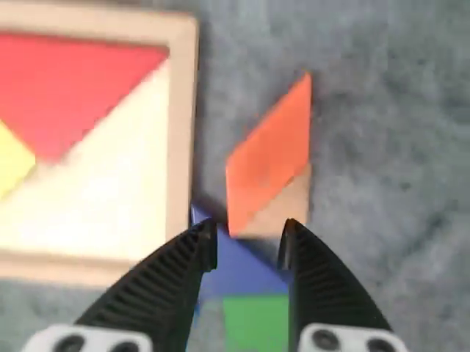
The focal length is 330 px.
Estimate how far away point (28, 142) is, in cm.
13.9
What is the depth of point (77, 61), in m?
0.127
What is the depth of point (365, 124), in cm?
13.9
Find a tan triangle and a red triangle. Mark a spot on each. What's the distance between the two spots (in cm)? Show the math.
Tan triangle: pixel (289, 203), depth ≈ 14.8 cm
Red triangle: pixel (61, 84), depth ≈ 13.0 cm
Offset in the image plane ≈ 10.4 cm
Depth offset = 14.8 - 13.0 = 1.8 cm
Total distance = √(offset in the image plane² + depth offset²) = √(10.4² + 1.8²) = 10.6 cm
